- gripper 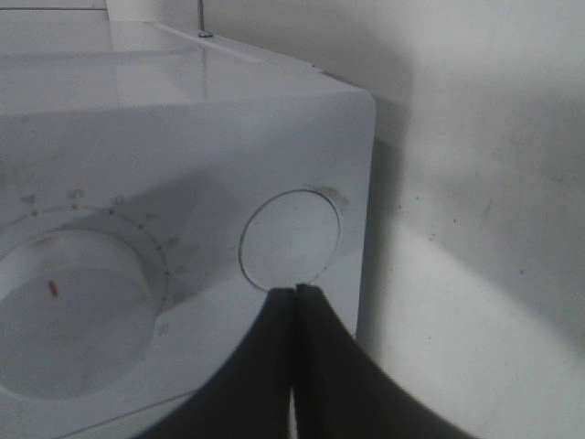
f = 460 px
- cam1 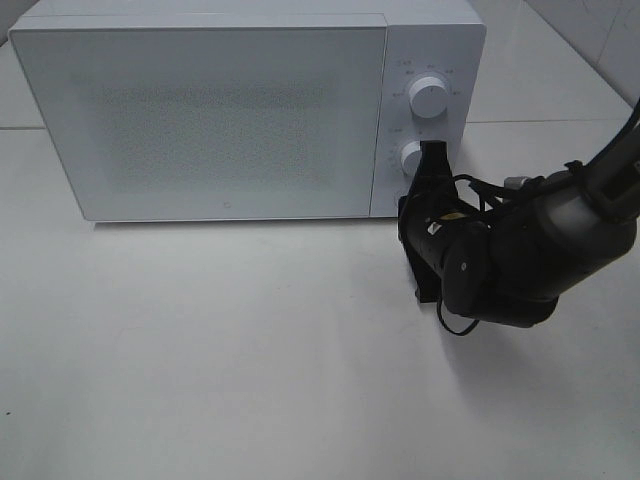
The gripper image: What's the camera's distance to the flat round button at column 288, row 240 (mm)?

about 145 millimeters

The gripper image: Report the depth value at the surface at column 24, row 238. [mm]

about 109 millimeters

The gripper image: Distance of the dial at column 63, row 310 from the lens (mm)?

about 103 millimeters

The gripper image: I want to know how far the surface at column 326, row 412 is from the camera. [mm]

about 65 millimeters

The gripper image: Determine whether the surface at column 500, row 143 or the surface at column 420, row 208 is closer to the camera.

the surface at column 500, row 143

